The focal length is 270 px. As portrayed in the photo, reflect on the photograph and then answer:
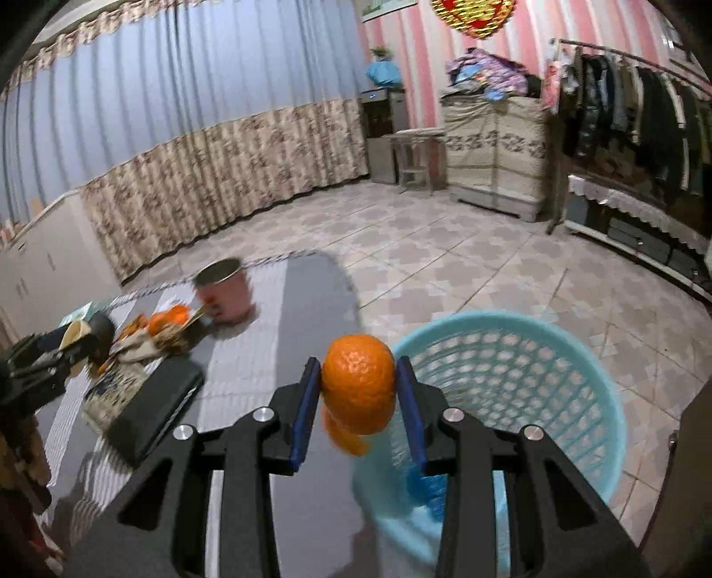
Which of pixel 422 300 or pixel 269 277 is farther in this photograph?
pixel 422 300

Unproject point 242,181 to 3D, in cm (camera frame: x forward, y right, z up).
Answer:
(221.5, -105.6, 101.5)

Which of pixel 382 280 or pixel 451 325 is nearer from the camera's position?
pixel 451 325

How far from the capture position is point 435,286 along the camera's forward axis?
3.824 ft

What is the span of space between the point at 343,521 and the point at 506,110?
2.00 metres

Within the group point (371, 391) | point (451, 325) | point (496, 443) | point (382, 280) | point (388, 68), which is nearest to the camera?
point (496, 443)

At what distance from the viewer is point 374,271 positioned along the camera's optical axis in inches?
52.51

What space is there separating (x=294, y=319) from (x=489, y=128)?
1.86m

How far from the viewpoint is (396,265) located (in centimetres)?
134.9

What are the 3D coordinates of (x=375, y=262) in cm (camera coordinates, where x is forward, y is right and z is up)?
(140.5, 9.3, 15.1)

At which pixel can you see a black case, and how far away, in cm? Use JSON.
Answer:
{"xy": [154, 408], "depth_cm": 21.8}

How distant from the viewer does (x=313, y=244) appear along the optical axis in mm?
1690

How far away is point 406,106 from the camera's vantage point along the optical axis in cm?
229.3

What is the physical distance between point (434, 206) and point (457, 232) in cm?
50.4

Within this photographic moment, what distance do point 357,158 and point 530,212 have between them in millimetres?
1930

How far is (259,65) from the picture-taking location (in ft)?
5.70

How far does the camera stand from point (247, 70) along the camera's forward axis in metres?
1.71

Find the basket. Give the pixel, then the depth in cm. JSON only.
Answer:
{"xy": [533, 368], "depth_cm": 26.1}

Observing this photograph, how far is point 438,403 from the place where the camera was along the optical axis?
0.08 meters
